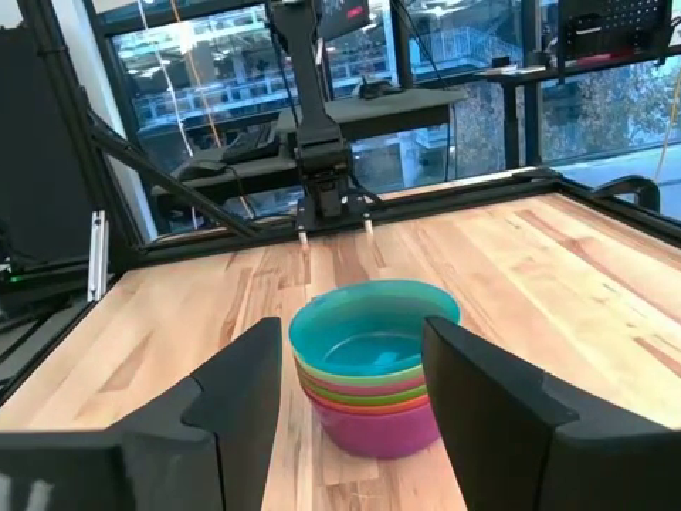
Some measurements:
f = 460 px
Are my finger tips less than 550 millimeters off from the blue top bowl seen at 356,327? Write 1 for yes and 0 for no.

1

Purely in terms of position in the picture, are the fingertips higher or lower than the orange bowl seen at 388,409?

In the picture, the fingertips appear higher than the orange bowl seen at 388,409.

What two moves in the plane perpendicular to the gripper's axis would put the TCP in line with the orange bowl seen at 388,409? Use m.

The gripper should go 0.034 meters right and 0.126 meters down.

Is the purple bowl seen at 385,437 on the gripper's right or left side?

Right, I think.

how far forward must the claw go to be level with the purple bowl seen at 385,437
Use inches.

Approx. 5.4 inches.

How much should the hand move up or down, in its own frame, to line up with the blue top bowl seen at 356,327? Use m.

You'd move 0.121 meters down.

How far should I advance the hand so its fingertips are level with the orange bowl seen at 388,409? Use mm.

Around 129 millimeters forward.

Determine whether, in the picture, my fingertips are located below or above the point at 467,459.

In the picture, the fingertips are above the point at 467,459.

